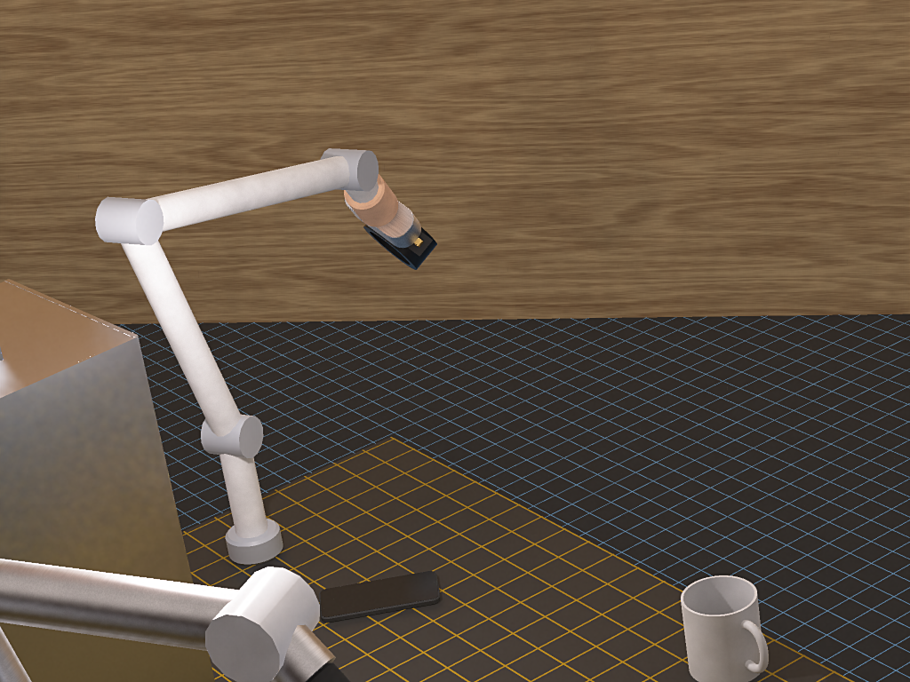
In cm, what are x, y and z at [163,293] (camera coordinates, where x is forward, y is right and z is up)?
(281.2, -35.8, 5.8)

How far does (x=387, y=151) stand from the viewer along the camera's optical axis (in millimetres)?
5181

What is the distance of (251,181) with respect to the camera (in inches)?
114.94

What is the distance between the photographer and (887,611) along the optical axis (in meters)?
3.953

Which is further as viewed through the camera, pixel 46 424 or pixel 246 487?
pixel 246 487

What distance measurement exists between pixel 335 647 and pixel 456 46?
242.9 centimetres

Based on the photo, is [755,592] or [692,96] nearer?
[755,592]

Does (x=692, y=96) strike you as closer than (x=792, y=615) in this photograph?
No

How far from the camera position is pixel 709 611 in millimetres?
2680

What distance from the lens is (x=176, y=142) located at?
209.50 inches

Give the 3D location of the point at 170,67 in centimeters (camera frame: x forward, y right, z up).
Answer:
(523.8, -65.3, 62.8)

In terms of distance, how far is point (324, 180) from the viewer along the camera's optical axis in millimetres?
3027

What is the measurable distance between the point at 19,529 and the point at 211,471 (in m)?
2.255

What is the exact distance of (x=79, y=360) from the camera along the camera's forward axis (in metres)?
2.557

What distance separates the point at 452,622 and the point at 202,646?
0.682 meters

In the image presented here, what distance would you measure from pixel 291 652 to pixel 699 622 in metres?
0.611

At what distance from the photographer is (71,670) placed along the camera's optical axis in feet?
8.674
